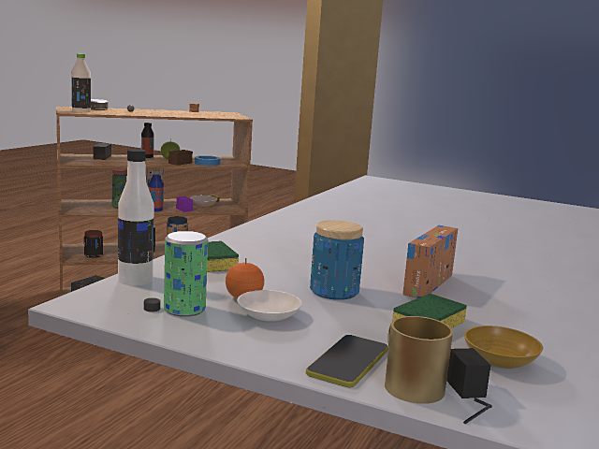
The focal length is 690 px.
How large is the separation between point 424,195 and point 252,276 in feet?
3.71

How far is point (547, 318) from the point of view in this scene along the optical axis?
1167 millimetres

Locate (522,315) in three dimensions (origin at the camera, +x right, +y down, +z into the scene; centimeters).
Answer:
(38.1, 15.6, 117.2)

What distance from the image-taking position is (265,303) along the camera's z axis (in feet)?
3.70

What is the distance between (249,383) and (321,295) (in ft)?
1.01

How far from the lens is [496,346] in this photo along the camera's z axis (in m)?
1.02

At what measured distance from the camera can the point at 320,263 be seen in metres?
1.18

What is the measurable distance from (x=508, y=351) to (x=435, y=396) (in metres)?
0.21

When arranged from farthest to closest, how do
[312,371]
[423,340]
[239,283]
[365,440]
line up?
[365,440] → [239,283] → [312,371] → [423,340]

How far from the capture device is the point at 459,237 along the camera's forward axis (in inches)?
65.48

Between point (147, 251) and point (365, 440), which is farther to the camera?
point (365, 440)

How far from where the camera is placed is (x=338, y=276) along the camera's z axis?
3.839 ft

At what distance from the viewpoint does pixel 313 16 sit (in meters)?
2.67

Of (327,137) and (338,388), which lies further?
(327,137)

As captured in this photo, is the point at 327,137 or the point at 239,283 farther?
the point at 327,137

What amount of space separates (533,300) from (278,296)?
47.6 cm

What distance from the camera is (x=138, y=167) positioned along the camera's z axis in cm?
115.5

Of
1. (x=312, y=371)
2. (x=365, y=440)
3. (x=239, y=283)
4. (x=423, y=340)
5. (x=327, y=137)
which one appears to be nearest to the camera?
(x=423, y=340)

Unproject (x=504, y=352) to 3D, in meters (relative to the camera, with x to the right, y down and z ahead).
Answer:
(0.302, 0.188, 1.010)

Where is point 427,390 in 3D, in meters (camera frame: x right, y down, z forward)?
(0.157, 0.205, 0.847)

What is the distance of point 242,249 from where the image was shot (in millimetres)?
1444

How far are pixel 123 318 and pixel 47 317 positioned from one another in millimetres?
115

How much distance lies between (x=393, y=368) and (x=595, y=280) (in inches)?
28.61
